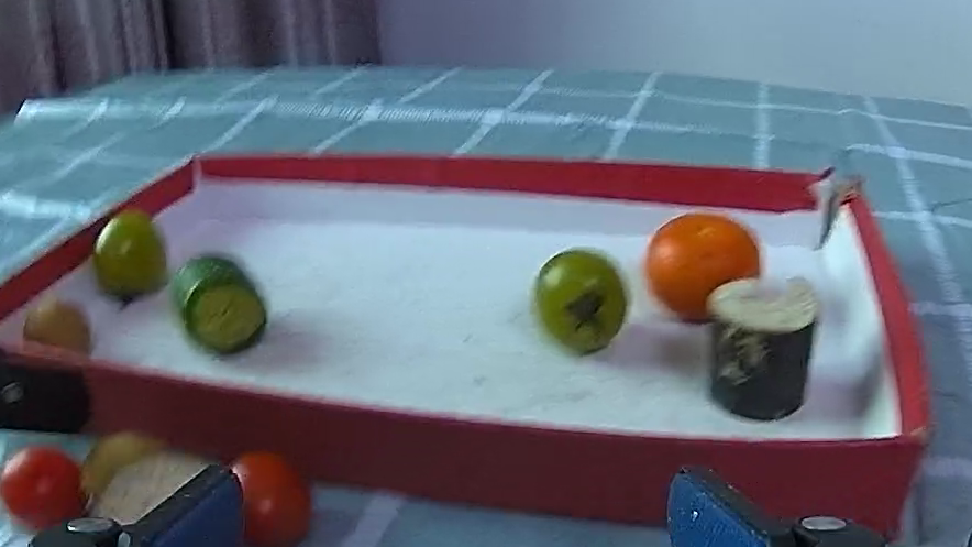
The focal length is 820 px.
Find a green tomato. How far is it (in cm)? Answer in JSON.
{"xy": [578, 291], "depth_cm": 27.6}
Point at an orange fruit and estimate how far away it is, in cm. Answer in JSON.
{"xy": [695, 256], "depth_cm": 29.0}
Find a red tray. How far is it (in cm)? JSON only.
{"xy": [401, 365], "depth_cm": 28.9}
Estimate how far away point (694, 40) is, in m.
1.161
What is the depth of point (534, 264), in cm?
35.2
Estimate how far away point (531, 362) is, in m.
0.287
